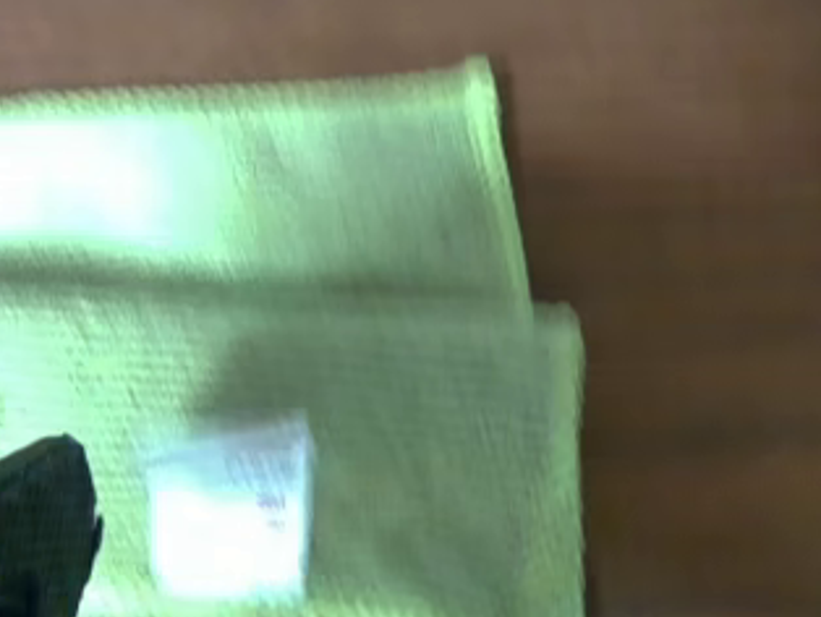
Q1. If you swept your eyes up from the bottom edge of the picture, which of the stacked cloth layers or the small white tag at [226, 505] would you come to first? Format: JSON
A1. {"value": "the small white tag"}

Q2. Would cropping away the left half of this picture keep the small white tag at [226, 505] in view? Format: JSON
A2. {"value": "no"}

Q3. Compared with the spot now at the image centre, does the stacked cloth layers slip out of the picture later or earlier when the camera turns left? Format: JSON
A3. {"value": "later"}

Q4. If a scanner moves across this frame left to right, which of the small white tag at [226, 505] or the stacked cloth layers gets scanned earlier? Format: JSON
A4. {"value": "the stacked cloth layers"}

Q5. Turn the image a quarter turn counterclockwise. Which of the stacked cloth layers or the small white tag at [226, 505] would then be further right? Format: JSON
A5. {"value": "the small white tag"}

